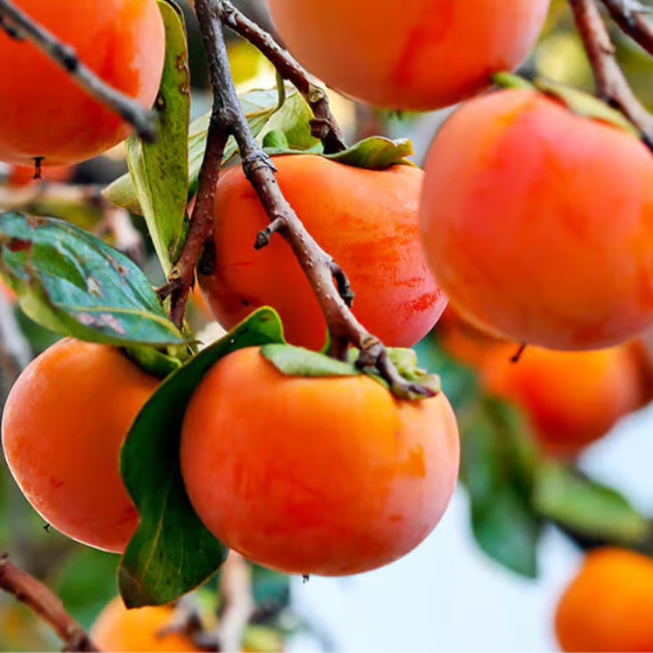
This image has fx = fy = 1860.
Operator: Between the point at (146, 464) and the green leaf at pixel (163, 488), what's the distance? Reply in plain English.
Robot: As the crow flies, the point at (146, 464) to the green leaf at pixel (163, 488) is 0.012 m.
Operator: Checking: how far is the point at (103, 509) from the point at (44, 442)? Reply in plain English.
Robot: A string stretched from the point at (103, 509) to the point at (44, 442) would measure 0.025 m.
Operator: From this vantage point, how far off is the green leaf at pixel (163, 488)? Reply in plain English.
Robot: From the lens, the green leaf at pixel (163, 488) is about 0.509 m away.
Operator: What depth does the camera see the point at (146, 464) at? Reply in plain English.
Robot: The point at (146, 464) is at a depth of 0.500 m.
